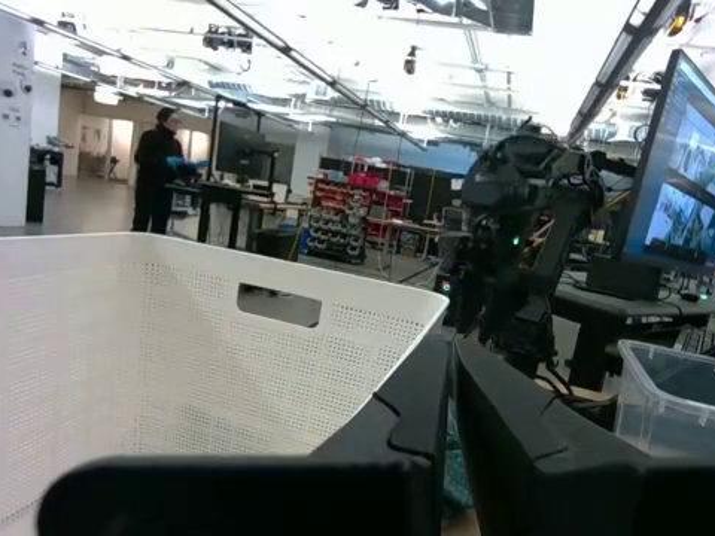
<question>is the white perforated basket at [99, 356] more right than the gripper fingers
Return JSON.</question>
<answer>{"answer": false}</answer>
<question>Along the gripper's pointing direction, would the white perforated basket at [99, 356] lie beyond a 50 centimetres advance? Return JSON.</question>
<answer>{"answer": false}</answer>
